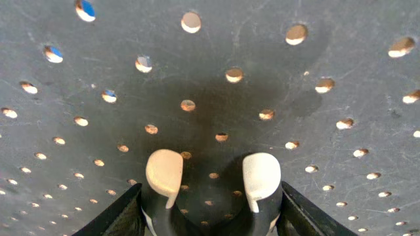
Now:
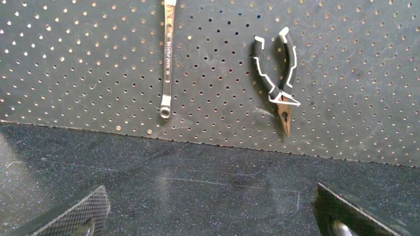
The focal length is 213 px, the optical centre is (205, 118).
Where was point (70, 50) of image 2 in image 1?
out of view
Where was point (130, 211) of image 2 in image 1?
out of view
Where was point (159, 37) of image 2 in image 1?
out of view
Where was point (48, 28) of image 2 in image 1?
out of view
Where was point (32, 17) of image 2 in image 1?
out of view
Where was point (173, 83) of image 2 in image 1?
out of view
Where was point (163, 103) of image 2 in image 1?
out of view
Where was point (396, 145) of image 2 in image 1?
out of view
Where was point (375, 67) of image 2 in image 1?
out of view
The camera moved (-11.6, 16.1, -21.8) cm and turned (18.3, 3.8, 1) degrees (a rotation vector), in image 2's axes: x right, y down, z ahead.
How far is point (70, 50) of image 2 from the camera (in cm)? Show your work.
In image 1: out of view, so can't triangulate
Depth by eye ~ 30.0 cm
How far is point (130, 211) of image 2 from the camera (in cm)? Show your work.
In image 1: out of view, so can't triangulate
Depth by eye ~ 24.3 cm
